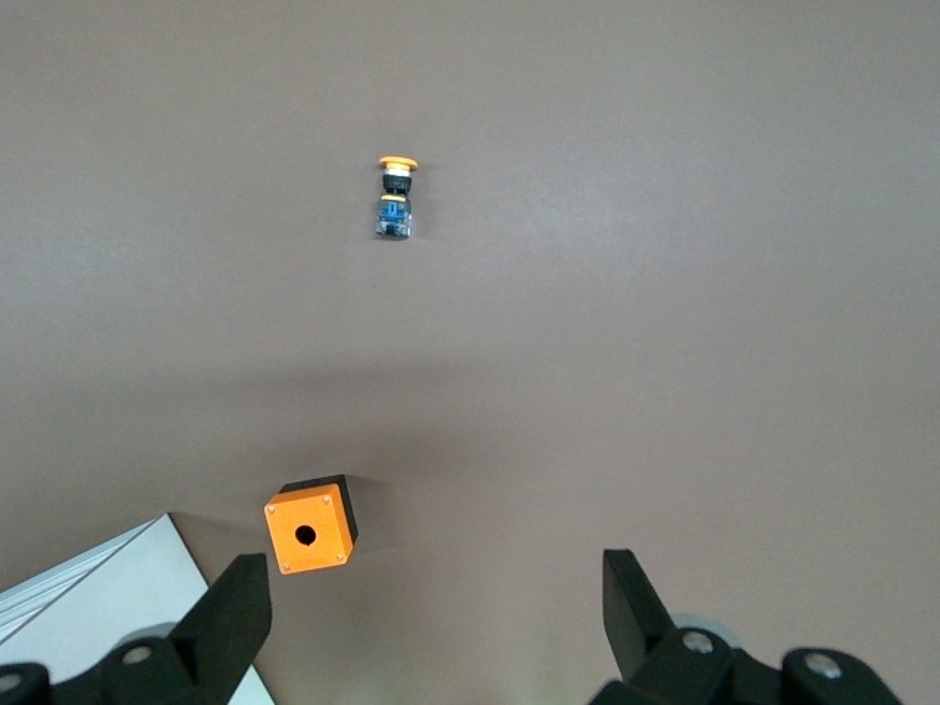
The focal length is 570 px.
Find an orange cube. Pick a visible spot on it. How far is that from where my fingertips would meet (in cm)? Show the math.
Where the fingertips would meet: at (436, 561), depth ~ 16.4 cm
Orange cube: at (312, 525), depth ~ 58.6 cm
Ahead = object depth - fingertip depth = 58.6 - 16.4 = 42.2 cm
Right of the fingertips ~ -15.6 cm
Down from the fingertips ~ 11.6 cm
Distance = sqrt(ahead**2 + right**2 + down**2) = sqrt(42.2**2 + (-15.6)**2 + 11.6**2) = 46.5 cm
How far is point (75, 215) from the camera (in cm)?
60.8
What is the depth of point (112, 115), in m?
0.594
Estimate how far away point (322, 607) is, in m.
0.668
